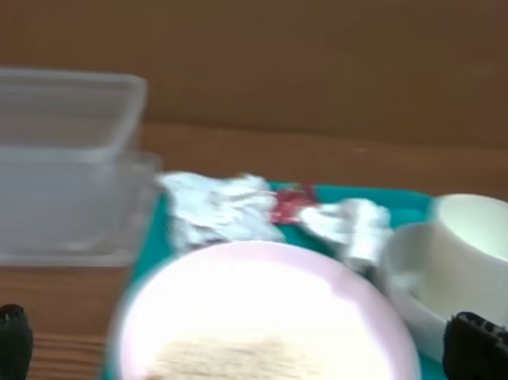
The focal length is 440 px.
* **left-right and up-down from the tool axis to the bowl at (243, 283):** 0.3 centimetres right, 14.2 centimetres down
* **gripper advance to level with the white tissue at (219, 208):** 25.6 centimetres
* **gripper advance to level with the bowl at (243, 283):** 18.4 centimetres
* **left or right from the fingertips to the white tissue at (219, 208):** left
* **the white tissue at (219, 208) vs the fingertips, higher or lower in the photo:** higher
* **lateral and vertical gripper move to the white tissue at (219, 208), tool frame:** 1.8 centimetres left, 12.0 centimetres down
